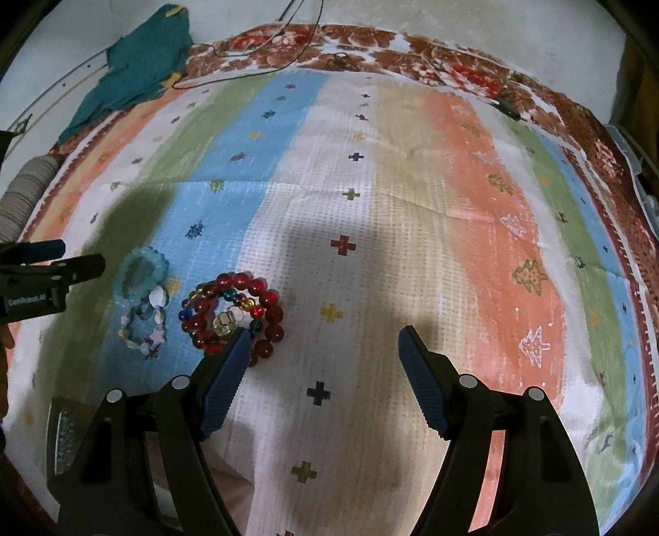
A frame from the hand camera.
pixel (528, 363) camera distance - 15.8 centimetres
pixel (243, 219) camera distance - 22.2 centimetres
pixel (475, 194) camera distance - 24.4 centimetres
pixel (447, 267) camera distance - 19.7 centimetres
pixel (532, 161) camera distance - 31.1 centimetres
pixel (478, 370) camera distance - 15.8 centimetres
